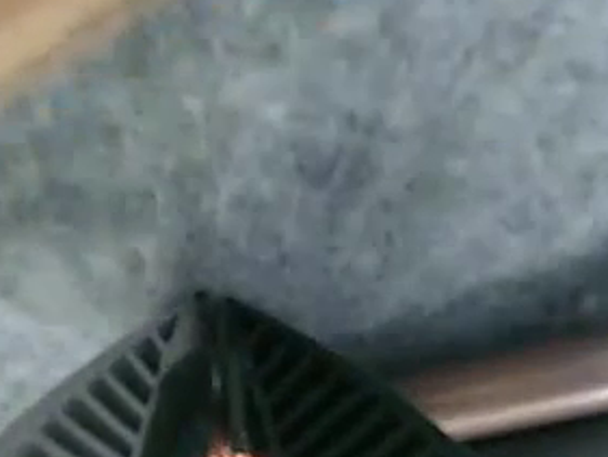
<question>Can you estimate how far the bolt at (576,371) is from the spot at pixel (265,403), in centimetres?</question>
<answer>3.4 centimetres</answer>
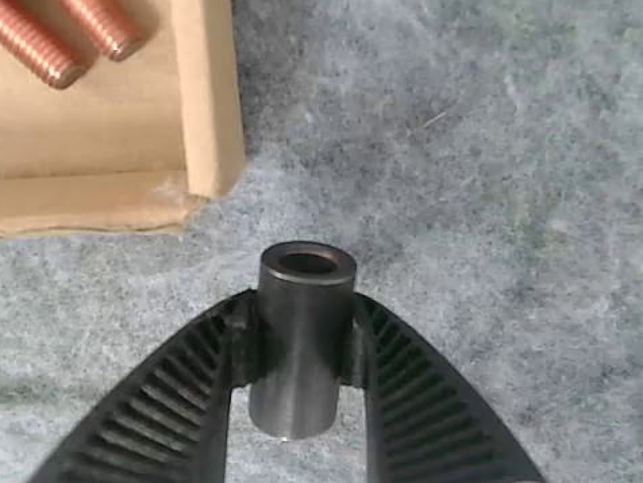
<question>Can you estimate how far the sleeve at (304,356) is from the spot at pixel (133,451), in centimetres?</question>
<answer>3.9 centimetres</answer>
